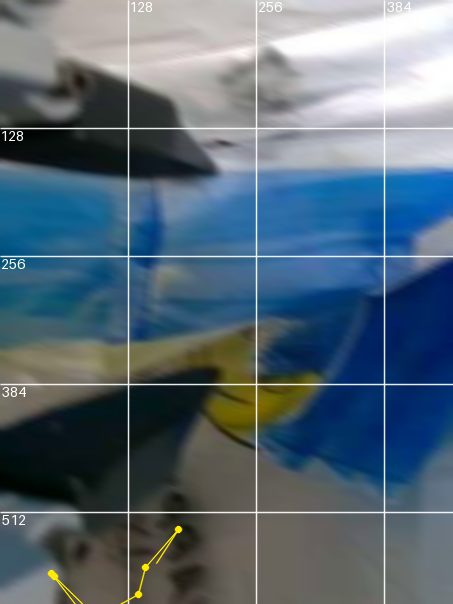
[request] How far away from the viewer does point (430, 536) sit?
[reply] Around 18.0 centimeters.
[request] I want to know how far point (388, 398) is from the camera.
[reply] 19.4 centimeters or so.
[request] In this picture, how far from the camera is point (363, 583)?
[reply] Approximately 18.4 centimeters.
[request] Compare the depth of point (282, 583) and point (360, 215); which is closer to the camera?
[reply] Point (360, 215) is the nearer one.
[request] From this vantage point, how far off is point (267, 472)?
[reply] Approximately 22.2 centimeters.
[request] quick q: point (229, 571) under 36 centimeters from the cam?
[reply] Yes.
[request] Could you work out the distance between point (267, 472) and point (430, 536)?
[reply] It comes to 5.6 centimeters.
